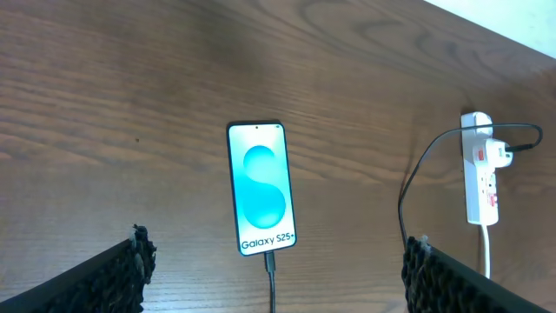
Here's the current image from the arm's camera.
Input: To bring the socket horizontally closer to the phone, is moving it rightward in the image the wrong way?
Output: yes
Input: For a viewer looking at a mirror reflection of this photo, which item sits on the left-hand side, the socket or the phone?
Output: the socket
